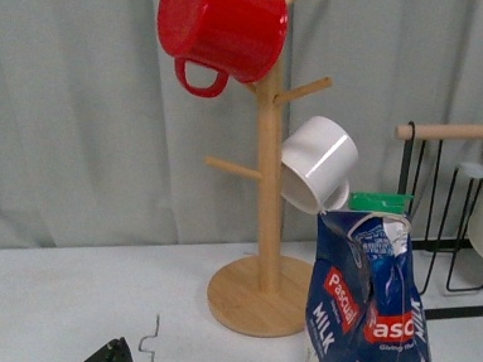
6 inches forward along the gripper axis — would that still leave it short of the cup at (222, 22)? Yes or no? yes
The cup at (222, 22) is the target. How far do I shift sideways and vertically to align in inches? 2 inches left, then 1 inch up
